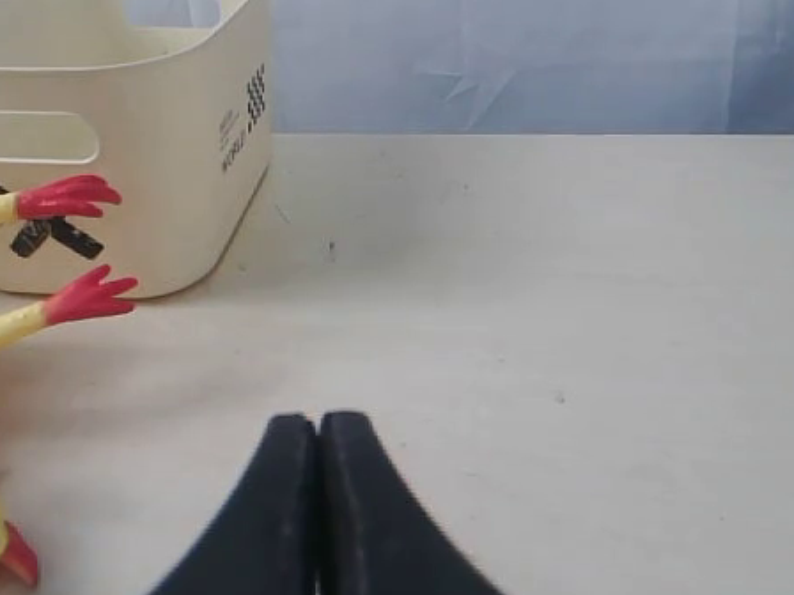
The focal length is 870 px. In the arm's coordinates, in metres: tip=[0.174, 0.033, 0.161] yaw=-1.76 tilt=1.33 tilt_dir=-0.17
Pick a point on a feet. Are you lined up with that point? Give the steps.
Feet: at (91, 293)
Going straight down, the gripper lands: below the image
Offset right in the image ≈ -0.110 m
Offset up in the image ≈ 0.238 m
Image right, in the arm's axes = (cos(yaw), sin(yaw)) = (cos(-1.76), sin(-1.76)) = (-0.188, -0.982)
Image up, in the arm's axes = (-sin(yaw), cos(yaw)) = (0.982, -0.188)
Move = offset right · image right + offset up · image up = -0.110 · (-0.188, -0.982) + 0.238 · (0.982, -0.188) = (0.254, 0.063) m
Target = tip + move = (0.174, 0.033) + (0.254, 0.063) = (0.428, 0.096) m
Length of the move = √(0.254² + 0.063²) = 0.262 m
Lined up (within 0.02 m)? 0.262 ≥ 0.02, so no
